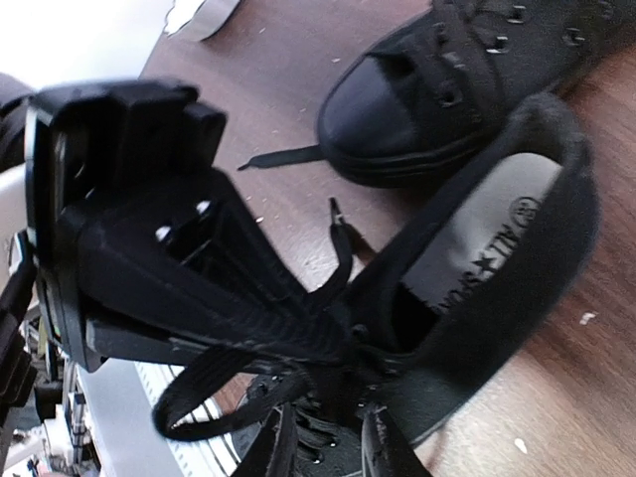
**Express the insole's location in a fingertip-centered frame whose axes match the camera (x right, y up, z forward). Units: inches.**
(2.5, 2.0, 1.7)

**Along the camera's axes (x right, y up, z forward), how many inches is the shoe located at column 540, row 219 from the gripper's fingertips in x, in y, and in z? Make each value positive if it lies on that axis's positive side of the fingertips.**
(2.4, 2.3, -0.4)

